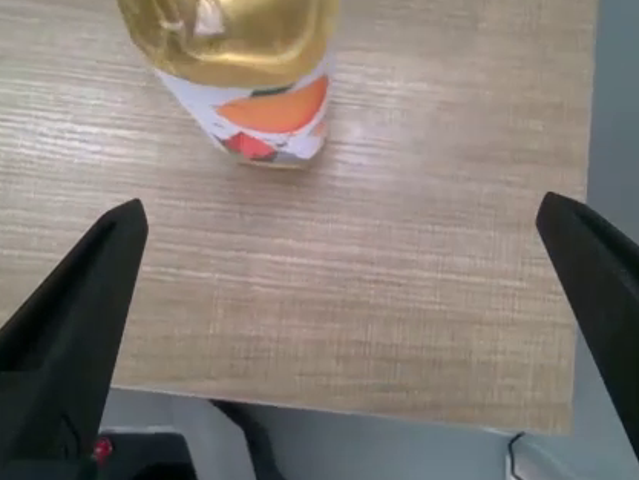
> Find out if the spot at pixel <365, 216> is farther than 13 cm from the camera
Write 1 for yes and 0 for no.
1
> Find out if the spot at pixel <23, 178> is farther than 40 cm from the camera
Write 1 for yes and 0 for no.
0
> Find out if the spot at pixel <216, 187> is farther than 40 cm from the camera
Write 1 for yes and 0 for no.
0
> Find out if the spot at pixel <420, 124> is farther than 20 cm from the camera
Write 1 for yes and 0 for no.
1
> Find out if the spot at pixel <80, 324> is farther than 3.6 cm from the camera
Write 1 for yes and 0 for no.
1
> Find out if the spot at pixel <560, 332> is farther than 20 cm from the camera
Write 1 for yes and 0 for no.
1
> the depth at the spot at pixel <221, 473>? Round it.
77 cm.
